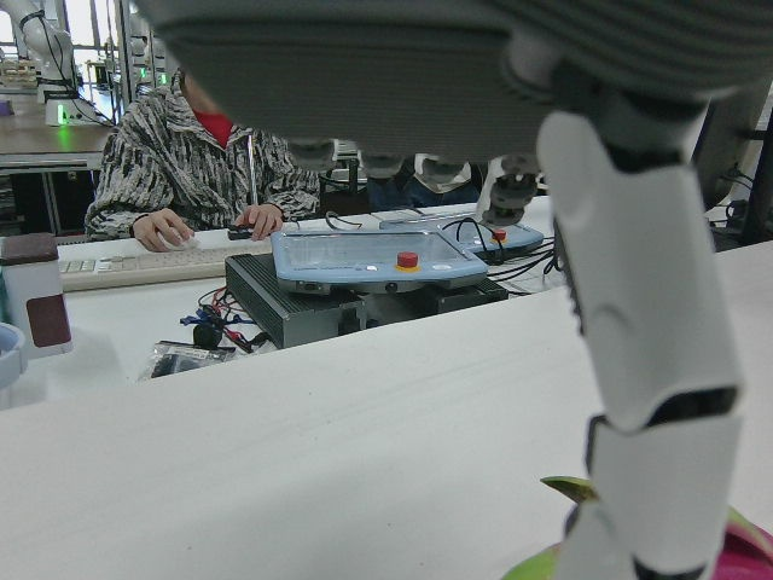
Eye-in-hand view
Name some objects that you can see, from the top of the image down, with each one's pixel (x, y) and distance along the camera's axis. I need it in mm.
- light blue control panel: [306, 261]; 782 mm
- white keyboard: [195, 264]; 942 mm
- clear plastic bag: [167, 358]; 658 mm

